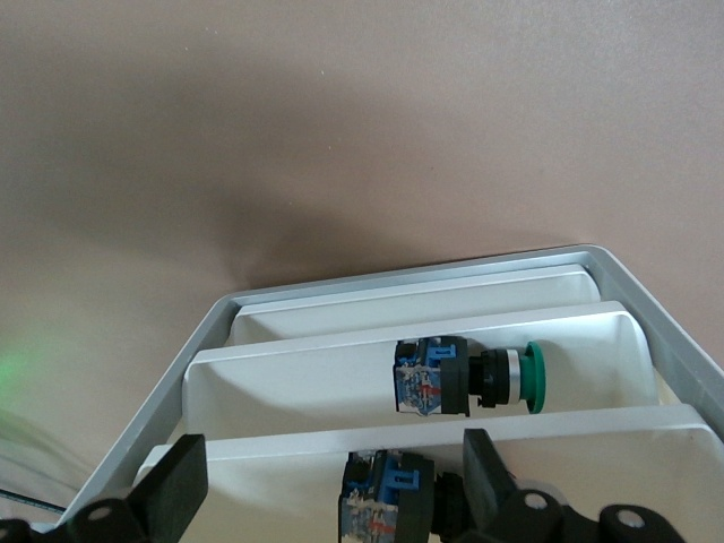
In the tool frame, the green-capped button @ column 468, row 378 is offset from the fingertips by 63 millimetres to the right, 6 millimetres up and 58 millimetres forward.
